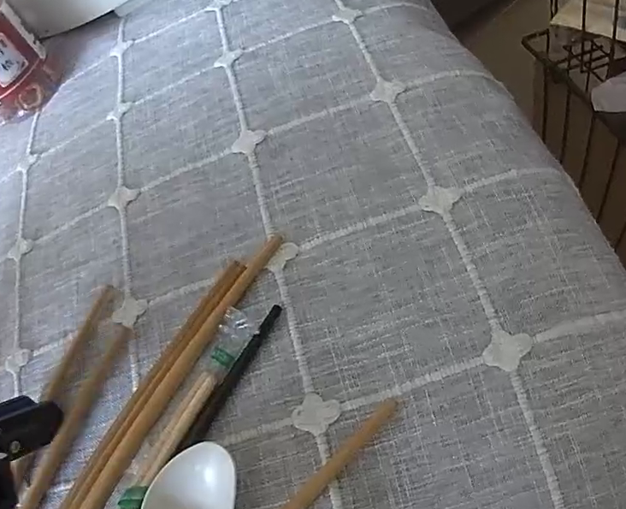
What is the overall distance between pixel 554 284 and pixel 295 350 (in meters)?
0.10

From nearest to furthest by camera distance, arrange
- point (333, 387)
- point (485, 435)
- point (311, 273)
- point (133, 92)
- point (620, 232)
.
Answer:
point (485, 435) < point (333, 387) < point (311, 273) < point (133, 92) < point (620, 232)

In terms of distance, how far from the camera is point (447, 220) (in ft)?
0.68

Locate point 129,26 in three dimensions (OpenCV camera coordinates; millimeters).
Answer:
(-133, -176, 351)

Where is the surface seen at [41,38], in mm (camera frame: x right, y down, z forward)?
(-217, -190, 368)

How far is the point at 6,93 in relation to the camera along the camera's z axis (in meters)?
0.32

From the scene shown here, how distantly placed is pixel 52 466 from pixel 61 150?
19.7 centimetres

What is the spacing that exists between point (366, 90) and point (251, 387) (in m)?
0.15

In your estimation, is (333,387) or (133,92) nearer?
(333,387)

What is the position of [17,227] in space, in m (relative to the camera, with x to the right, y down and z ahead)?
(-0.177, -0.025, 0.285)

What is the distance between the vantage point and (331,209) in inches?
8.90

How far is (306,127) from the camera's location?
25.3cm

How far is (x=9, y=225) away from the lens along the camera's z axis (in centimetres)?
28.8

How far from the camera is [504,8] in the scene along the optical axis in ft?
2.27

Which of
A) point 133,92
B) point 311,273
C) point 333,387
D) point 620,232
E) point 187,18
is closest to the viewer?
point 333,387

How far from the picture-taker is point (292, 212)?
0.759 ft

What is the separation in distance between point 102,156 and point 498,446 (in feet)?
0.84

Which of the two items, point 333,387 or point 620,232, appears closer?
point 333,387

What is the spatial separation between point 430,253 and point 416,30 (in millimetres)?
142

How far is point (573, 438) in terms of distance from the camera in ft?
0.50

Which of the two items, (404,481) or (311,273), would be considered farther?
(311,273)

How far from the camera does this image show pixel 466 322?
183 millimetres
